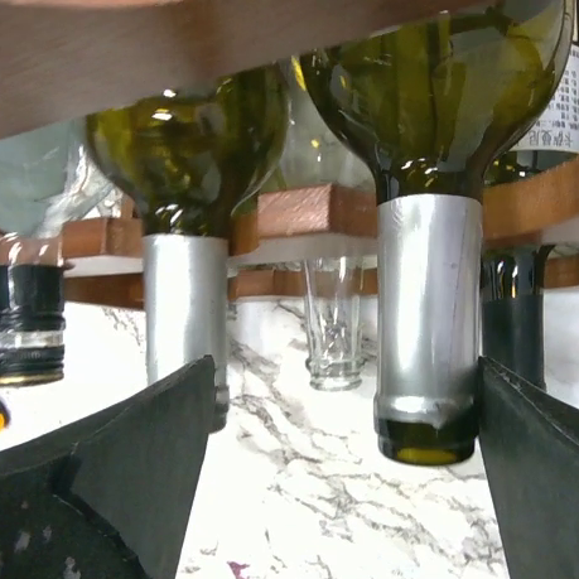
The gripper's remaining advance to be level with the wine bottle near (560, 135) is 10.1 centimetres.
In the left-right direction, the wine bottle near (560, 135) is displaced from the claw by 8.8 centimetres to the right.
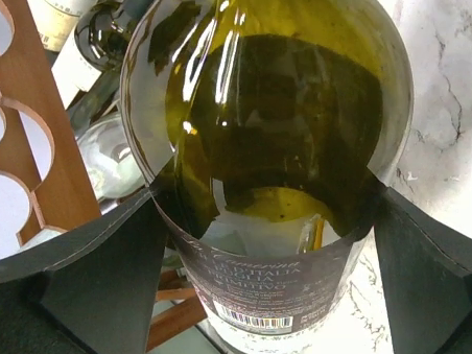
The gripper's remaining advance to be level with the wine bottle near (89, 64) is 22.4 centimetres.
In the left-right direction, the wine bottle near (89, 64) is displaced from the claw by 18.4 centimetres to the left.
